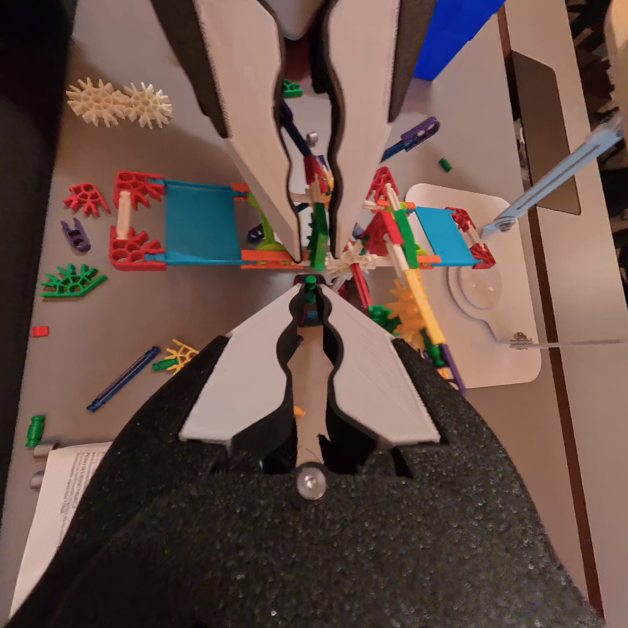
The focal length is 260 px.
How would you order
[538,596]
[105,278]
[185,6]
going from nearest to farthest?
[538,596]
[185,6]
[105,278]

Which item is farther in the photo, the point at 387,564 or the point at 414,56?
the point at 414,56

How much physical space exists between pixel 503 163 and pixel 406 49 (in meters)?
0.352

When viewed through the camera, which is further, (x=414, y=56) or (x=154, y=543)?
(x=414, y=56)

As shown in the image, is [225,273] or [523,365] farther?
[523,365]

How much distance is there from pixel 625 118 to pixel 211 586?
28.4cm

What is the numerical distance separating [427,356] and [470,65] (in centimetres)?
46.7

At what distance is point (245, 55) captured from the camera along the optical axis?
0.298ft

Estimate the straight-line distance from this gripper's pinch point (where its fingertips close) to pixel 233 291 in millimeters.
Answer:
96

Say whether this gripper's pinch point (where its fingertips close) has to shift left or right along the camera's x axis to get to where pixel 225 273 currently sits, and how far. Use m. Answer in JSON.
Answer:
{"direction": "left", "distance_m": 0.075}

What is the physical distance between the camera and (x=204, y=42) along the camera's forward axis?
88 mm

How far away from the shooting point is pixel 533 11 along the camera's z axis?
0.434 m

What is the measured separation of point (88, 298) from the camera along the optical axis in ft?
0.621

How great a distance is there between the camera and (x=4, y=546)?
6.14 inches

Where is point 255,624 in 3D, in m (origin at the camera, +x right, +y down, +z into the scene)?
(-0.008, 0.043, 0.036)

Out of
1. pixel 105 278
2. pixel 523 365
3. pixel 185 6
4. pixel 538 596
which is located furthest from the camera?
pixel 523 365

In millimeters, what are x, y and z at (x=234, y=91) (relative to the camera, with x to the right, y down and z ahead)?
(-29, -81, 96)

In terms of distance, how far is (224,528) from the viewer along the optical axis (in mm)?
45

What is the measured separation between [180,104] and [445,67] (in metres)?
0.341

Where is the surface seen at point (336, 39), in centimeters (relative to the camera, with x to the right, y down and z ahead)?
(0.8, -9.5, 9.1)

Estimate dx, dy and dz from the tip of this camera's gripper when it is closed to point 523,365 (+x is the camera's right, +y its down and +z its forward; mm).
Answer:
(239, 74, 148)

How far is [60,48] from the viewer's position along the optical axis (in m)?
0.201

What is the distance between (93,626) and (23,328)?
211 mm

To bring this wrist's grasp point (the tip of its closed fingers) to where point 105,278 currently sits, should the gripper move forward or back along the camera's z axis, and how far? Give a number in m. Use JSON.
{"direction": "forward", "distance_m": 0.040}

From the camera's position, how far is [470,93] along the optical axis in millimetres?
353

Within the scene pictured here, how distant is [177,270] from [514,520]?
23.0 cm

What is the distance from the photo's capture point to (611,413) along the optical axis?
337 millimetres
